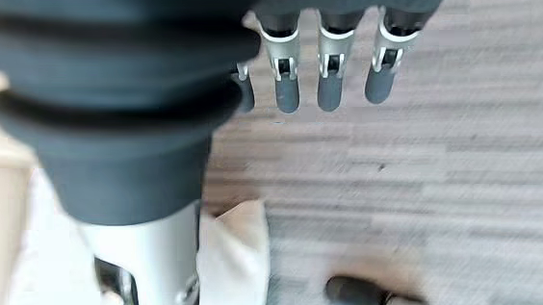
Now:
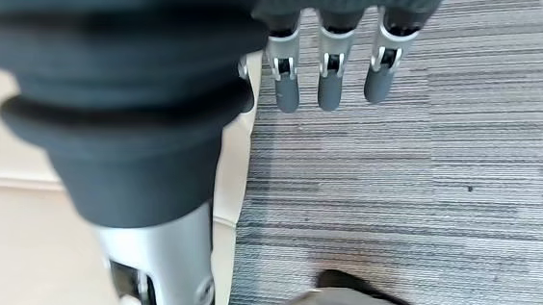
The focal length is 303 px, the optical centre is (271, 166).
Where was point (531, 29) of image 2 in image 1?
[450, 9]
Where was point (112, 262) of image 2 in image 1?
on the gripper
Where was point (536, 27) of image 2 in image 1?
[455, 7]
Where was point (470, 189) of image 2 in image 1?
[378, 166]
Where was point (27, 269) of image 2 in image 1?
out of view
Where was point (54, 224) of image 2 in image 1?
out of view
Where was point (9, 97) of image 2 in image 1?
on the gripper
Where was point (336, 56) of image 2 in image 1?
on the gripper
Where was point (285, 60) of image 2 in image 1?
on the gripper
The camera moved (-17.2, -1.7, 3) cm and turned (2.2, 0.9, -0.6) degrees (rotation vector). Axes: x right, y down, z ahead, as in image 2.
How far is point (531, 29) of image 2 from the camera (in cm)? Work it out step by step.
Match in image 1: (450, 9)
Lens distortion: small
With the camera's turn undone = (450, 9) rotated by (-2.2, -0.9, 0.6) degrees = (442, 27)
Disparity in x = 442 - 531 = -89 px
Pixels from centre = 442 - 271 = 171 px
Depth = (focal length × move right - pixels from centre × move ahead) / disparity = (303 × (-17.2) - 171 × 3) / (-89) = (-5211.6 - 513) / (-89) = -5724.6 / (-89) = 64.3 cm
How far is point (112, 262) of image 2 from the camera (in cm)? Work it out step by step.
Match in image 1: it moves with the camera, so can't triangulate
Depth ≈ 7.5 cm
